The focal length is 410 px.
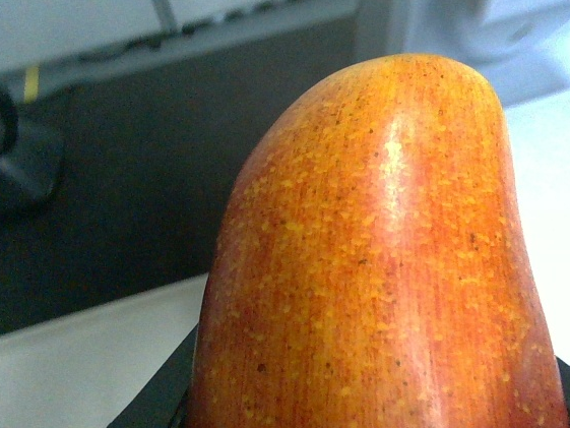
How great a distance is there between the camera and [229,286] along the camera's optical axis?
0.216ft

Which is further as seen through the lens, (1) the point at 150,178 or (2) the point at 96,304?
(1) the point at 150,178

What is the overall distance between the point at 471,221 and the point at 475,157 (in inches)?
0.47

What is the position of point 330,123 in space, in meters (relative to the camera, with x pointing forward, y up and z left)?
(0.068, 0.015, -0.008)

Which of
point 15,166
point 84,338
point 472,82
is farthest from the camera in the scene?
point 15,166

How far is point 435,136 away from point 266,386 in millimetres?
46

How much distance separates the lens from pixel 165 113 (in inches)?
18.06

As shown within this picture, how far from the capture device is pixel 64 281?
347mm

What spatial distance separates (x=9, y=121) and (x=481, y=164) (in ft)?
1.413

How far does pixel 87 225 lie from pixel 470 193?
0.380 m

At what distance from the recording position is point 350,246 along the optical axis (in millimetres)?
58

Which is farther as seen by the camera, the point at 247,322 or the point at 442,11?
the point at 442,11

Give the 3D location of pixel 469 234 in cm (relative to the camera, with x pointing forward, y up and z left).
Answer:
(6.0, -0.3, -2.8)

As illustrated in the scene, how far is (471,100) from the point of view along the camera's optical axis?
7.1 cm

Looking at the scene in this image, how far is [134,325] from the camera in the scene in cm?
31.2

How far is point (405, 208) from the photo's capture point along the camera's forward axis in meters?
0.059

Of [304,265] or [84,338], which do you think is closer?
[304,265]

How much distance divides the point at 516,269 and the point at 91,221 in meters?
0.386

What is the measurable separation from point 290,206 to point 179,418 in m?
0.042

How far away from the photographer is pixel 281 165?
0.222 feet

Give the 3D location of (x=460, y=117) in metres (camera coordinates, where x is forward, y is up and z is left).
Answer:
(0.068, 0.016, -0.030)

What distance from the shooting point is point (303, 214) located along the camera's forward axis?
0.061m

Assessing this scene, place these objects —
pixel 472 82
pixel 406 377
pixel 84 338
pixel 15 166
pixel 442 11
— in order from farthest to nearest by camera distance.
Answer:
pixel 15 166 > pixel 84 338 > pixel 442 11 > pixel 472 82 > pixel 406 377
